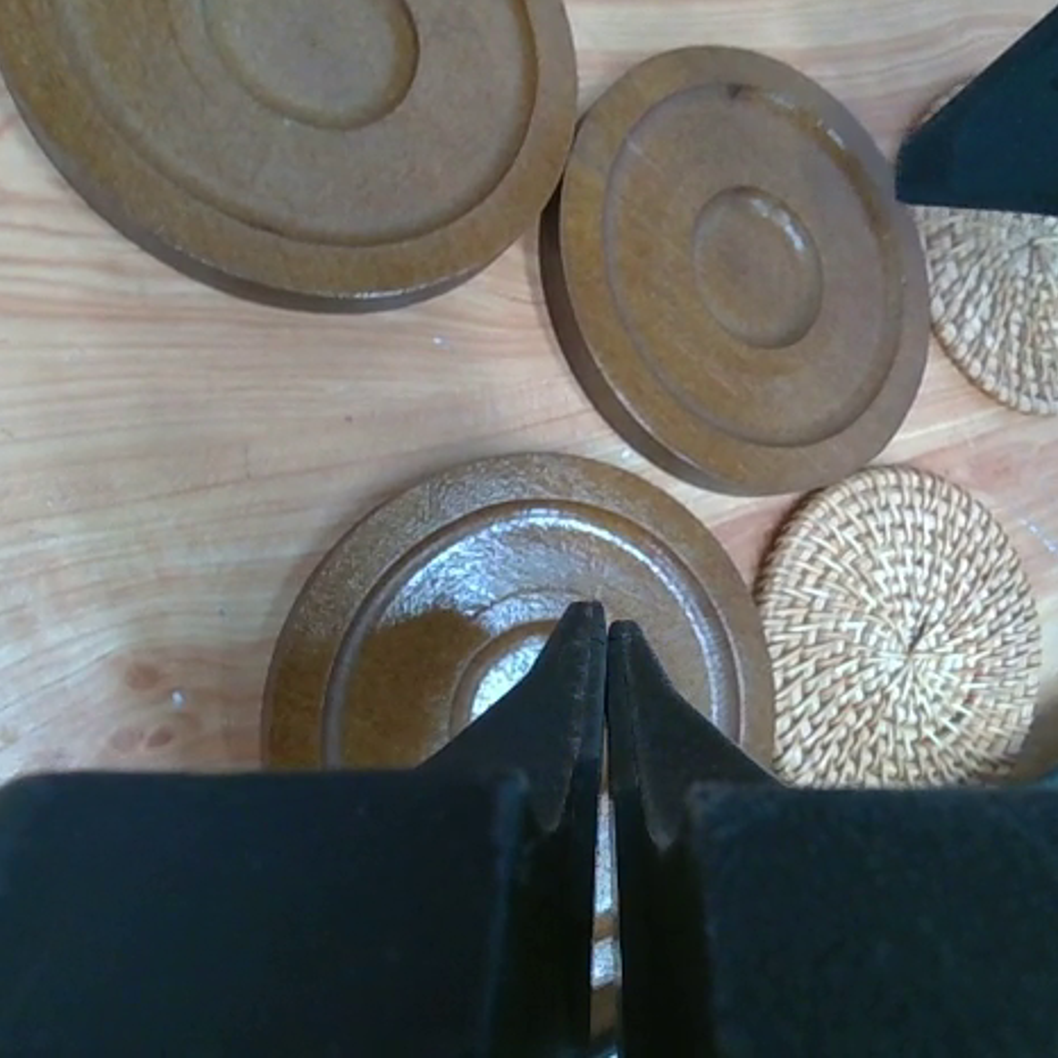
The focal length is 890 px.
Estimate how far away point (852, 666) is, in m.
0.23
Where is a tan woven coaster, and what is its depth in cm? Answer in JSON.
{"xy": [900, 616], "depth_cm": 23.8}
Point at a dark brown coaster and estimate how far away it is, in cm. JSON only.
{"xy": [314, 137], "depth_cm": 16.8}
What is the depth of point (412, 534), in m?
0.17
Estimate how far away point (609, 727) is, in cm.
9.8
